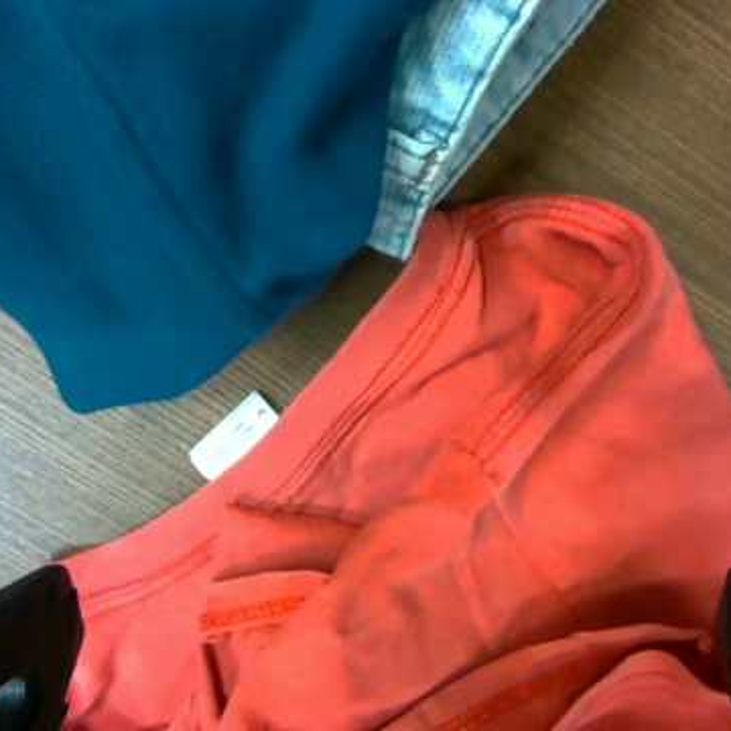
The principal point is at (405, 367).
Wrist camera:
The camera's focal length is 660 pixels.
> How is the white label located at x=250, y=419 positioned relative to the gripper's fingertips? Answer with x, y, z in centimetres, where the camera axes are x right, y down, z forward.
(-5.1, -1.6, 12.9)
